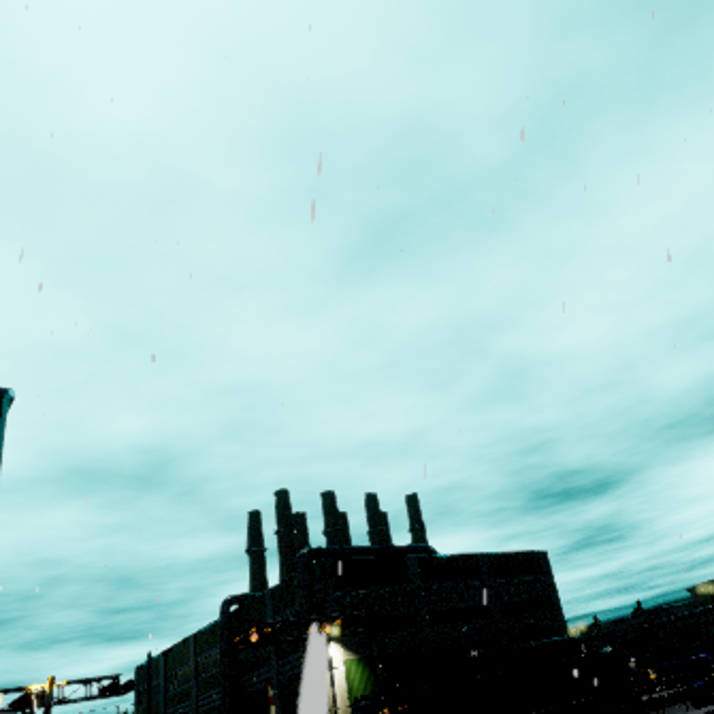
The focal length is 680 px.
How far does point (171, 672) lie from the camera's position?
72.0m

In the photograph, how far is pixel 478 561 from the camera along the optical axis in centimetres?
5935

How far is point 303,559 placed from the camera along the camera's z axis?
51766 mm

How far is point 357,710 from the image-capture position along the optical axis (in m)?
44.5

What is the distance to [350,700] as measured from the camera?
4755cm

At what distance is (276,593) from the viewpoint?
56.6 meters

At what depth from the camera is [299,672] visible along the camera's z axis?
5169 centimetres

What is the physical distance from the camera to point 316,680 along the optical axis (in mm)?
450

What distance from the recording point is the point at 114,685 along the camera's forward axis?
3960cm
